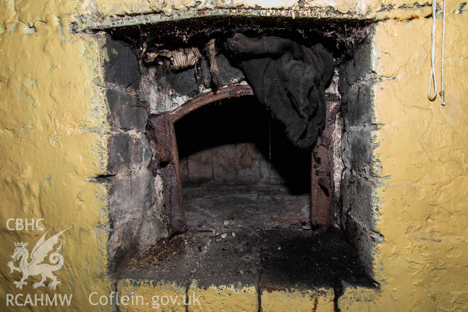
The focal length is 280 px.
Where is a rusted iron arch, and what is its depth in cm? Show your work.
Location: (171, 152)
Edges: (169, 232), (208, 92)
Apparent size = √((208 - 169)² + (232 - 92)²) = 145 px
Physical size ≈ 51.7 cm
Depth = focal length · physical size / apparent size = 280 · 51.7 / 145 = 99.8 cm
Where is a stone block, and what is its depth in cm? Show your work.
Location: (121, 65)
Edges: (108, 39), (133, 88)
Apparent size = √((133 - 108)² + (88 - 39)²) = 55 px
Physical size ≈ 16.5 cm
Depth = focal length · physical size / apparent size = 280 · 16.5 / 55 = 84.0 cm
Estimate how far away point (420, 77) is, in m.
0.74
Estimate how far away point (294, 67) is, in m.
0.81
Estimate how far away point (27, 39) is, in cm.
77.5
